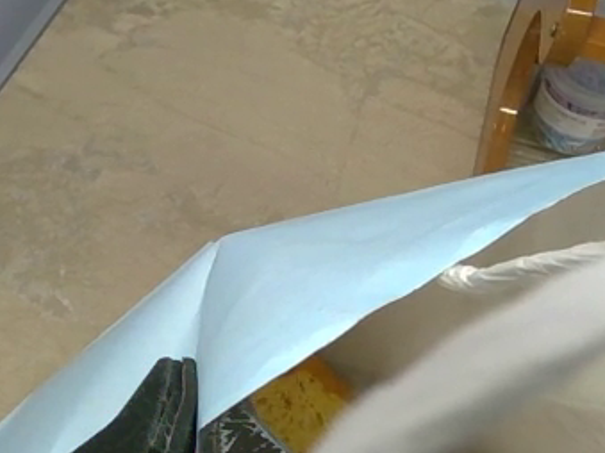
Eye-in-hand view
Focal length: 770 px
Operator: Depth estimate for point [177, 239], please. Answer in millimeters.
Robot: around 444 millimeters
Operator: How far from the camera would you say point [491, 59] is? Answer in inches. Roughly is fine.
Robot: around 21 inches
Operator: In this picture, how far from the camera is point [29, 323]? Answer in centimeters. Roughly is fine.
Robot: around 41 centimeters
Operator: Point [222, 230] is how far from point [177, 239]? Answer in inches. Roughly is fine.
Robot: around 1 inch
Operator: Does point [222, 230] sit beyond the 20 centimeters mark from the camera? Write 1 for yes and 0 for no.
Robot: 1
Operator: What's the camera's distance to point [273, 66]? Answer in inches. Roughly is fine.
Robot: around 20 inches
